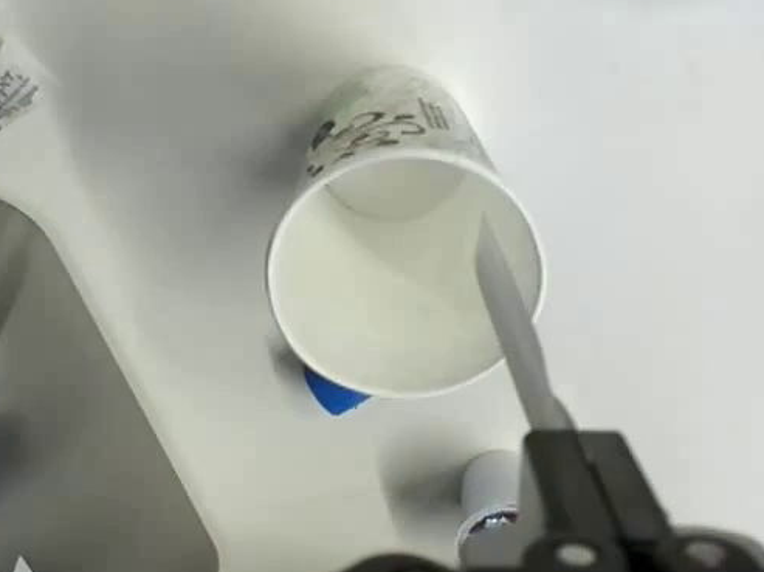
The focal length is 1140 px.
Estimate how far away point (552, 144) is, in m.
0.457
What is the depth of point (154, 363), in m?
0.513
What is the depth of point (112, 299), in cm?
49.4
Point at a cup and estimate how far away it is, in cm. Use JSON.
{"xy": [372, 278], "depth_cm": 43.1}
